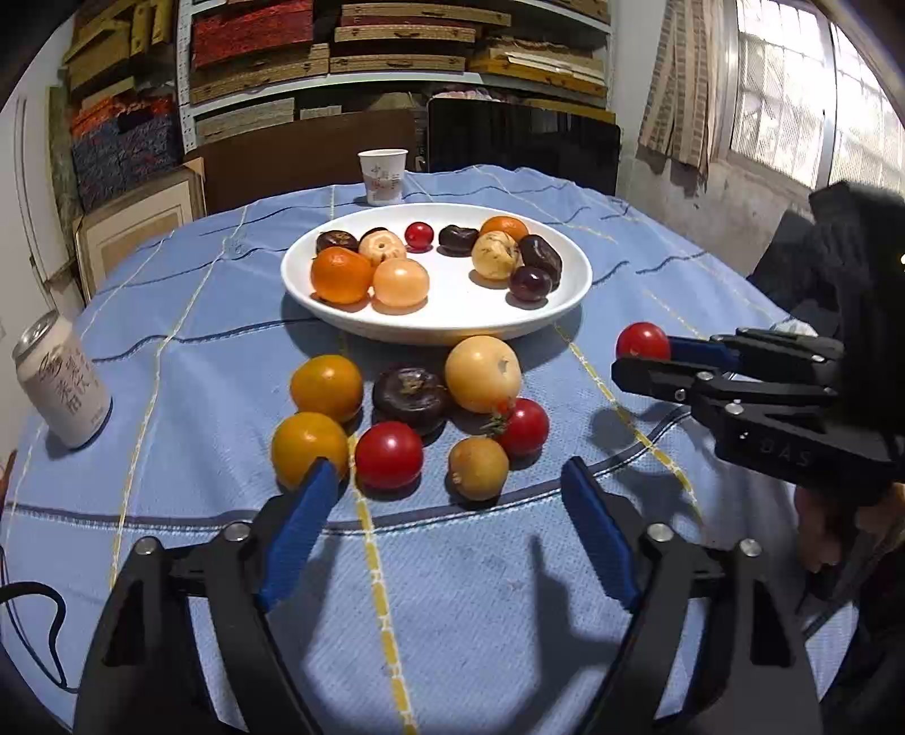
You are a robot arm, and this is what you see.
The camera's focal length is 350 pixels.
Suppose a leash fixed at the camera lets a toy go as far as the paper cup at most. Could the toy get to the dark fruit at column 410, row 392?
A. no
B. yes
B.
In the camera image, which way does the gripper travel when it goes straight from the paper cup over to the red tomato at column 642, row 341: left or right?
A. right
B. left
A.
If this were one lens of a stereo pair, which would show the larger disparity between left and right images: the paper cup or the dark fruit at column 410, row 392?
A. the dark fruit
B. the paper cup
A.
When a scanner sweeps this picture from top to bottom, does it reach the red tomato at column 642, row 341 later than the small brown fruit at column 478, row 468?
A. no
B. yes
A.
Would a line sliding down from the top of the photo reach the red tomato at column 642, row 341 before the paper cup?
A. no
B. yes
A.
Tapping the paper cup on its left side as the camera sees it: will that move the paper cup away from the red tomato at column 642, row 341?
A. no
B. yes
A.
